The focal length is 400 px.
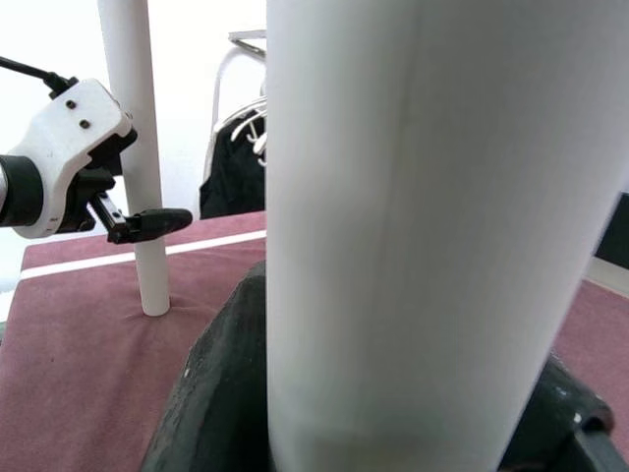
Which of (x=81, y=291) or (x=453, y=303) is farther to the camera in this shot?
(x=81, y=291)

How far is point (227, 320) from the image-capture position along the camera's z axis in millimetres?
70

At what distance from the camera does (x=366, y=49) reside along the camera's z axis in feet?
0.15

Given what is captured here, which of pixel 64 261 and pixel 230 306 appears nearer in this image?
pixel 230 306

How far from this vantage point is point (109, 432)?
28.6 cm

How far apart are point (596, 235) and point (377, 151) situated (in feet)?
0.11

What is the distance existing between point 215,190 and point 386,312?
0.83 meters

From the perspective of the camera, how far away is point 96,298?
0.44 m

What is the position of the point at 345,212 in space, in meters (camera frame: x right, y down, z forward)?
(0.004, -0.002, 0.052)

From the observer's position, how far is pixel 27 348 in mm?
353

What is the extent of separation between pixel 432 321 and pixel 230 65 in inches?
33.43

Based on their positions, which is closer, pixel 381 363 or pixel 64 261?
pixel 381 363

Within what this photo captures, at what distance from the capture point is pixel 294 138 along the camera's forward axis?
0.05 meters

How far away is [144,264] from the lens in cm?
38.6

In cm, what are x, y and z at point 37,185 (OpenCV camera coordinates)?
(-18.4, -3.0, 26.4)

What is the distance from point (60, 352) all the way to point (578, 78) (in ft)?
1.38

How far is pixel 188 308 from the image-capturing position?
0.44 metres

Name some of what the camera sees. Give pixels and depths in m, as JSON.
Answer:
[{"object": "leg", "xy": [432, 226], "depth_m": 0.050}]
